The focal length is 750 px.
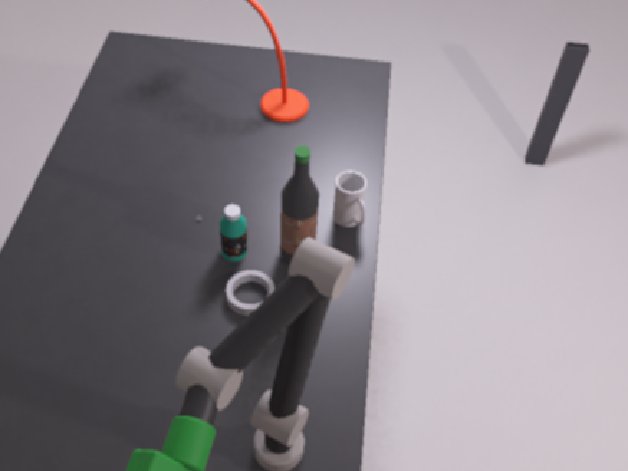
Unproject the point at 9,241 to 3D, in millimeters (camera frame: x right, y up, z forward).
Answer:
(-649, -14, 1596)

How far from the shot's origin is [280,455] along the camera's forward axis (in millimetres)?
1280

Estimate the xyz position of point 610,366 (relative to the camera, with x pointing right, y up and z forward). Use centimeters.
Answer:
(100.5, -44.6, 253.1)

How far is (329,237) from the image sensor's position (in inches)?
64.92

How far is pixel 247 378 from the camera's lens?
4.636 feet

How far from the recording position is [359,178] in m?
1.633

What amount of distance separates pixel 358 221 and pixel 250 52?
2.282 ft

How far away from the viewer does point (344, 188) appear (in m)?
1.666

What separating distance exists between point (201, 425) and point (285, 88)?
1060mm

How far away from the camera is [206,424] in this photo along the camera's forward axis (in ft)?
3.358

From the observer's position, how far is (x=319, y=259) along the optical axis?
1.046m

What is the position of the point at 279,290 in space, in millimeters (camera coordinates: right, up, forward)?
(-49, -78, 1062)

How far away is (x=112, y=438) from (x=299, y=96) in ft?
3.249

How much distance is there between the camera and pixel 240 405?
1.376 m

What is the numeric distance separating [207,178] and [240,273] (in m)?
0.309

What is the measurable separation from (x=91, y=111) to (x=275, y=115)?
1.511ft

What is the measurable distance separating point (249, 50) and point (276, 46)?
29.8 cm

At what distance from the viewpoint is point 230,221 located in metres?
1.515
